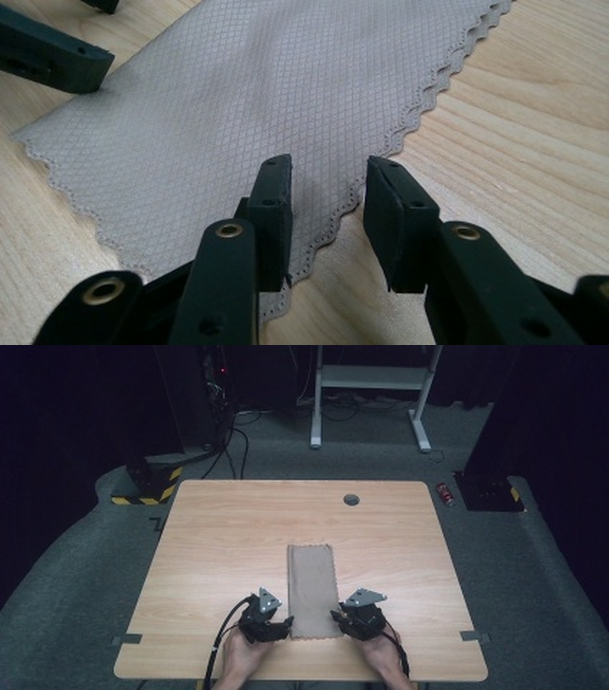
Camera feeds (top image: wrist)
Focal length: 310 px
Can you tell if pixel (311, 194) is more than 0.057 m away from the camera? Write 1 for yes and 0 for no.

1

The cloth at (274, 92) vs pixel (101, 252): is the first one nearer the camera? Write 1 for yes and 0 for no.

0

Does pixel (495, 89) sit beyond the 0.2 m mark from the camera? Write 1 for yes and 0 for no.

0

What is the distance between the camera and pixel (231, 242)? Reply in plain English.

Roughly 0.065 m.

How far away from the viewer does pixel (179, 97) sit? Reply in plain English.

About 0.138 m.

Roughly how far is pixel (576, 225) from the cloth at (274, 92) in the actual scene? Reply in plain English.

~0.125 m

